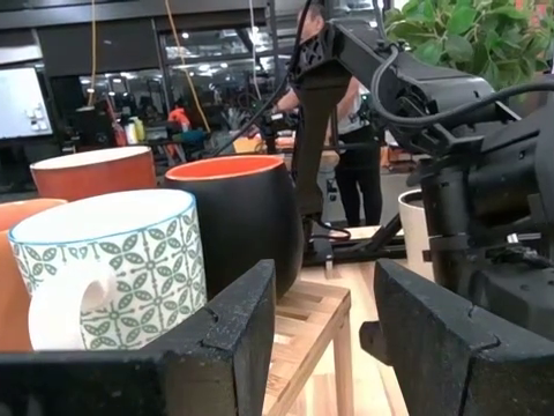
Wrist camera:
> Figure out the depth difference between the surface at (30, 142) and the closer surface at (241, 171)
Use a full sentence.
The depth gap between the surface at (241, 171) and the farther surface at (30, 142) is 169.3 inches.
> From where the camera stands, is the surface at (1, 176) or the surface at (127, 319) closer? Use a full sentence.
Depth-wise, of the surface at (1, 176) and the surface at (127, 319), the nearer is the surface at (127, 319).
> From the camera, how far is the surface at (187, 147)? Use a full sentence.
The distance from the camera to the surface at (187, 147) is 176.9 inches.
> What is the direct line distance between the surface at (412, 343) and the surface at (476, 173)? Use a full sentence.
The estimated distance from the surface at (476, 173) to the surface at (412, 343) is 8.6 inches.
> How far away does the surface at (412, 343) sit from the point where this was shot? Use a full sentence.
The photo places the surface at (412, 343) at a depth of 3.1 inches.
